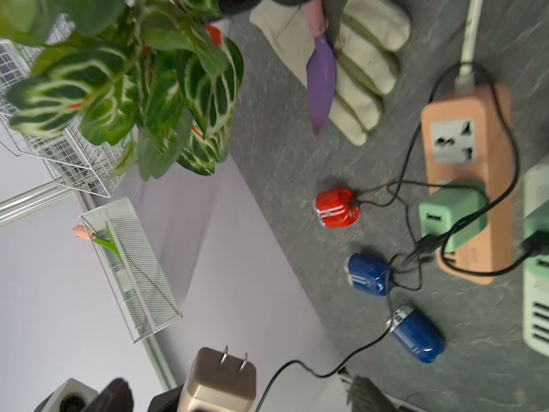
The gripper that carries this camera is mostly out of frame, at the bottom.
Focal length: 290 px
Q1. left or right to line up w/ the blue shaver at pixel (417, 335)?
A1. Hmm, right.

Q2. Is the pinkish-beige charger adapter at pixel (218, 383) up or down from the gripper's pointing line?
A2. Move down.

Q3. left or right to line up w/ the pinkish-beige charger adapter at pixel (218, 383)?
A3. Hmm, left.

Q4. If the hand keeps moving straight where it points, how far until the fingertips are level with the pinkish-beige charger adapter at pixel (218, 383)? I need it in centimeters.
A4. 5.6 centimeters forward.

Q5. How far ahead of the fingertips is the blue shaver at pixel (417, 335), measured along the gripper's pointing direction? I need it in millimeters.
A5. Something like 227 millimeters.

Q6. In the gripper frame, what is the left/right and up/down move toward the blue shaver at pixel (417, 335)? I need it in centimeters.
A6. Move the gripper 23.4 centimeters right and 20.1 centimeters down.

